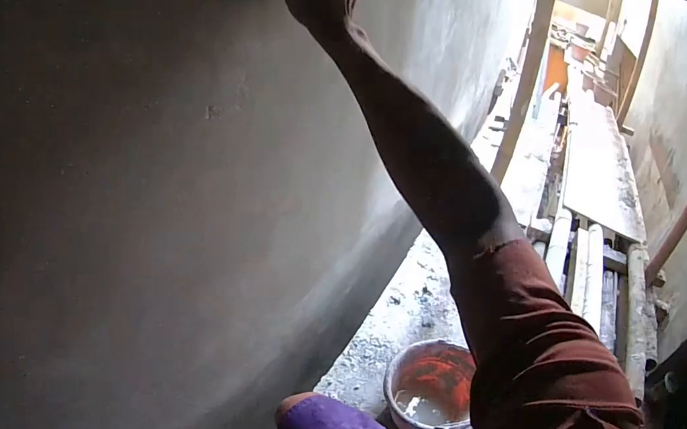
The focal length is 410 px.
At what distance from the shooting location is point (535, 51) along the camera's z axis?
3.736 ft

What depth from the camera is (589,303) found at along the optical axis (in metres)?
1.06

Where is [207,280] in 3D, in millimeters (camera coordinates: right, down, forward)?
(-190, 97, 553)

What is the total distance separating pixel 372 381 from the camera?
982mm

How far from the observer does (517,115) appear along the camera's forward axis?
4.113ft

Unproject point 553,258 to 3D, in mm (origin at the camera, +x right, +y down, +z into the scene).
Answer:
(714, 158, 1240)

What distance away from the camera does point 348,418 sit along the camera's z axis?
63.5cm

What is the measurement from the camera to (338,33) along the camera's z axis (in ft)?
1.35

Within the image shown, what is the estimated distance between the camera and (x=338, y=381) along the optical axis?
97.7 cm

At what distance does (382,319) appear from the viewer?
1.13m

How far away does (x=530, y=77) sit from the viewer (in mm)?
1206

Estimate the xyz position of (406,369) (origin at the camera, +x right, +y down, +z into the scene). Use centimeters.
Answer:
(16.3, 37.1, 92.8)
